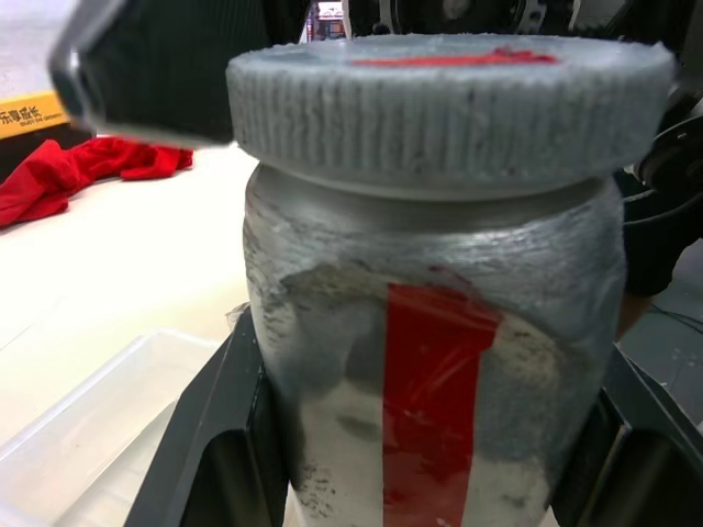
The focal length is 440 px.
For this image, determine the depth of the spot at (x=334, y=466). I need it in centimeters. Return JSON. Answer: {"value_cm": 6.3}
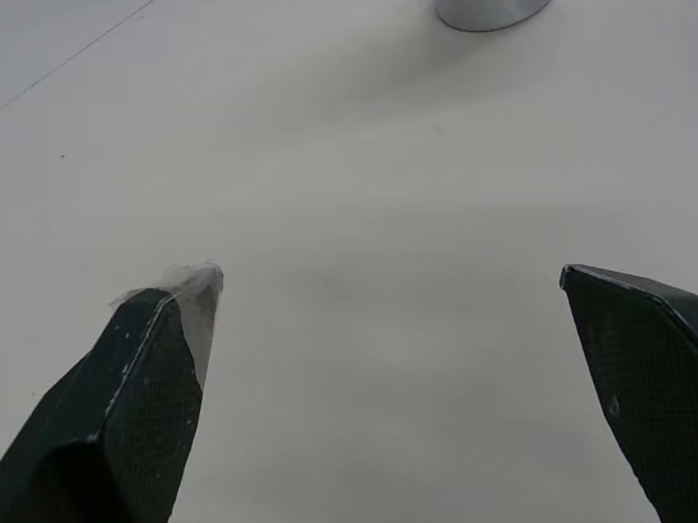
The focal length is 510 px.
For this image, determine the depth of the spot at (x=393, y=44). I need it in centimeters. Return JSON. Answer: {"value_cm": 22.6}
